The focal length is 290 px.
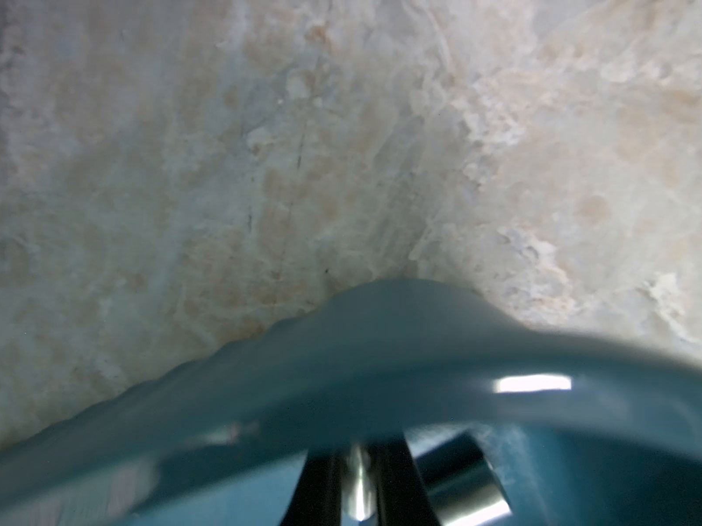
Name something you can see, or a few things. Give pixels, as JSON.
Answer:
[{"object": "storage box", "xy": [353, 364]}, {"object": "socket", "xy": [356, 483]}]

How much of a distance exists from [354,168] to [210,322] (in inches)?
2.60

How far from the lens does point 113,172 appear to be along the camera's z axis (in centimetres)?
9.1

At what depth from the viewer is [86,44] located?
83mm

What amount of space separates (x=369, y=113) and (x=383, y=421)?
0.268 ft

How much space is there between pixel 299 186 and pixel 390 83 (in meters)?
0.037

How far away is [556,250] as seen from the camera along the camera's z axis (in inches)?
3.38

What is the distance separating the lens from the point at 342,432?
0.084 m

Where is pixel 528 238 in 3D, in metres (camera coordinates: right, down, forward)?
(0.053, -0.007, 0.086)

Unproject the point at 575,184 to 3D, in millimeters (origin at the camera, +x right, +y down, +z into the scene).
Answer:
(64, -21, 82)

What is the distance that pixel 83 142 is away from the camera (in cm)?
8.9

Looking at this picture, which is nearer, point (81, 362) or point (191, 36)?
point (191, 36)

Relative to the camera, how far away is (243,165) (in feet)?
0.290

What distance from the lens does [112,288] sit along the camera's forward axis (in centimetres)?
9.9

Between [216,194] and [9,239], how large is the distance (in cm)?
6.9

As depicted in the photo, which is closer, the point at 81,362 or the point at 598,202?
the point at 598,202

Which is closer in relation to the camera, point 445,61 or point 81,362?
point 445,61

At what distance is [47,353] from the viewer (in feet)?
0.345
